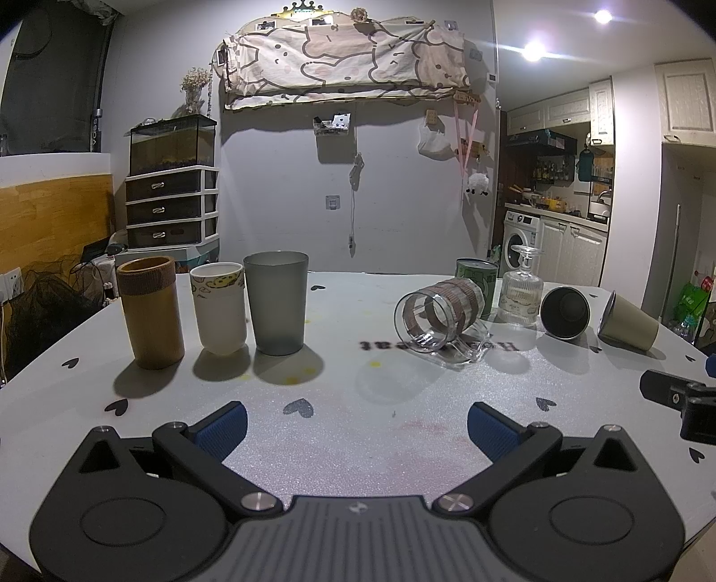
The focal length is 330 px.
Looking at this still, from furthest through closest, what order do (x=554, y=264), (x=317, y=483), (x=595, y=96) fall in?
(x=554, y=264)
(x=595, y=96)
(x=317, y=483)

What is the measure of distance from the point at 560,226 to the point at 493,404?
2420 mm

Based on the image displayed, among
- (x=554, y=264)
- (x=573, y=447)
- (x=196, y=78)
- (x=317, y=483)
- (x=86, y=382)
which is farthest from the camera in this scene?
(x=554, y=264)

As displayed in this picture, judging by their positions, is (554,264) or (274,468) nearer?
(274,468)

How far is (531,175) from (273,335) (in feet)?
11.588

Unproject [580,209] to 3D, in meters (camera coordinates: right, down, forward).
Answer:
(1.943, -1.019, 2.308)

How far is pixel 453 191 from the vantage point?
3.870 ft

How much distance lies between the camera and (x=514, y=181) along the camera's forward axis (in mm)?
2917

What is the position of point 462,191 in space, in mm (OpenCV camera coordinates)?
(408, -523, 1177)

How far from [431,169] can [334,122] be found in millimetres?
404

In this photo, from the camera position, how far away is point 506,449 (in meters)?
0.103

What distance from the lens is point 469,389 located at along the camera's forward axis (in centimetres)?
32.5

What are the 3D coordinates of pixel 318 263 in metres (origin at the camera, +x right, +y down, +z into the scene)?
(-0.152, -0.244, 1.285)

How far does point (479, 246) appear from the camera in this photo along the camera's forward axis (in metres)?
1.264

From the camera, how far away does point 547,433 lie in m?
0.084

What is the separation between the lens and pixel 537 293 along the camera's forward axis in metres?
0.465

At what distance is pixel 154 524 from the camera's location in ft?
0.150

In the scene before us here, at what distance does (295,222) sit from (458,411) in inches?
43.01

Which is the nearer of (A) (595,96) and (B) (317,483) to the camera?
(B) (317,483)

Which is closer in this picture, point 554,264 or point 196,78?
point 196,78

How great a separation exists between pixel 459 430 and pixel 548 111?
298.3cm

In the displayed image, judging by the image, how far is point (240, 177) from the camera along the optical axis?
1.132m

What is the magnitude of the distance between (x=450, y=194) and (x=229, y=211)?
0.861 meters
